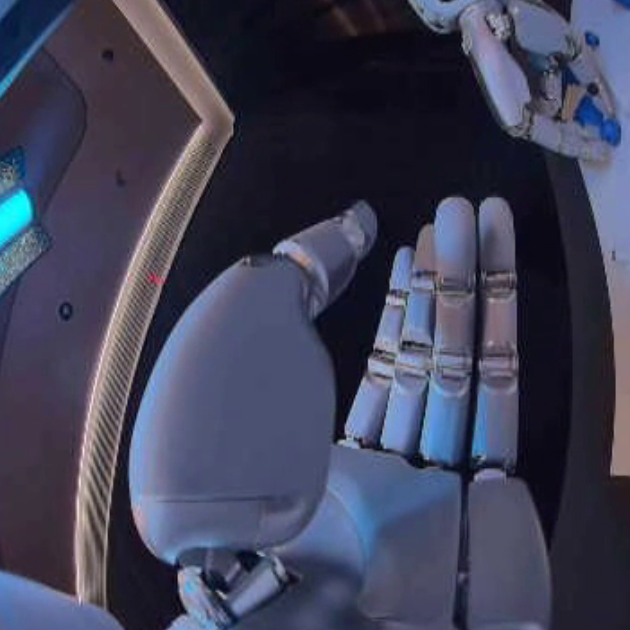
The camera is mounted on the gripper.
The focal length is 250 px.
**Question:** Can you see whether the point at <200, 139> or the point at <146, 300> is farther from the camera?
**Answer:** point at <200, 139>

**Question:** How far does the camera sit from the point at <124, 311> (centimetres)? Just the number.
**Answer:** 110.3

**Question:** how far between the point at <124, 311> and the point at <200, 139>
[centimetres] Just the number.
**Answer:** 109.1

